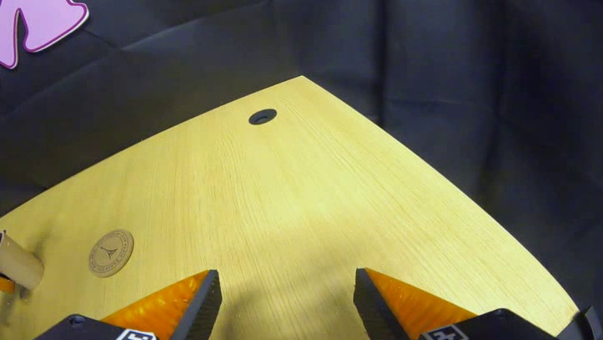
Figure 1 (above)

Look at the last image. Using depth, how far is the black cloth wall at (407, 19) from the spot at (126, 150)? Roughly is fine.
68cm
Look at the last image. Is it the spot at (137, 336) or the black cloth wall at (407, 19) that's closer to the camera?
the spot at (137, 336)
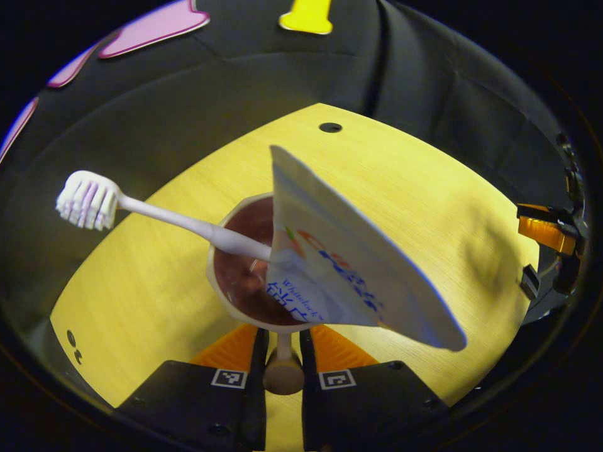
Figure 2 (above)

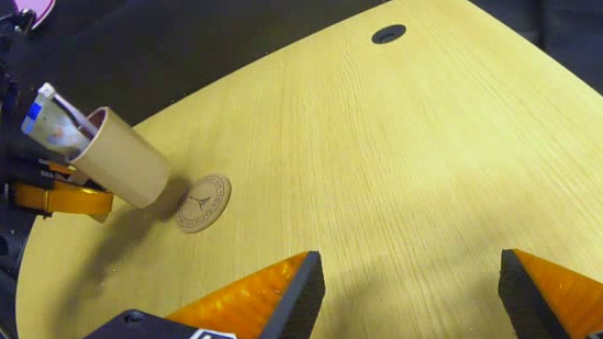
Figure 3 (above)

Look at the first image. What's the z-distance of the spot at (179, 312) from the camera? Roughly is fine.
10cm
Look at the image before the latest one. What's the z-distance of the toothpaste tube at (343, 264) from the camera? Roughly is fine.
5cm
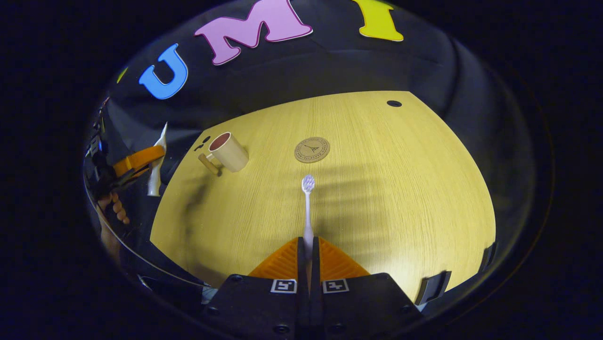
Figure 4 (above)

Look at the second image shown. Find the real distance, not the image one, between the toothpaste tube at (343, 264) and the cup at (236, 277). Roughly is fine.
6cm
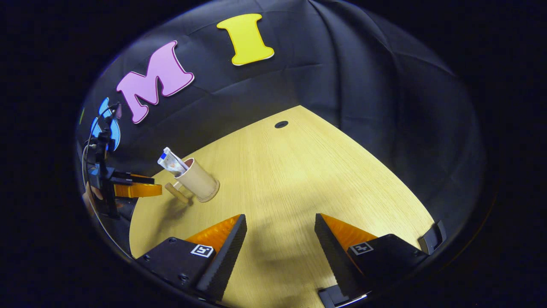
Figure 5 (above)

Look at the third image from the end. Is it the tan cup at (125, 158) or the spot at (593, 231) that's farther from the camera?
the tan cup at (125, 158)
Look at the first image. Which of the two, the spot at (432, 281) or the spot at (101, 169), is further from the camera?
the spot at (101, 169)
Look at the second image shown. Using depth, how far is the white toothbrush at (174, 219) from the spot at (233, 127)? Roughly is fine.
34cm
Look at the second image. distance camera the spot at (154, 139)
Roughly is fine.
22cm
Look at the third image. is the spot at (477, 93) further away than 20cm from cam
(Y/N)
Y
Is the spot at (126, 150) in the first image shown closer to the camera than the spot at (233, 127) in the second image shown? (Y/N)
N
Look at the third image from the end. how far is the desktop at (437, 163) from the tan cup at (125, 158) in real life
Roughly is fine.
30cm
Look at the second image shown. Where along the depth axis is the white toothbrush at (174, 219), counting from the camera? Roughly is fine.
7cm
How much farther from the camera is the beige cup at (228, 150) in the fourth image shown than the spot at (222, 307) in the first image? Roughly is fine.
14cm
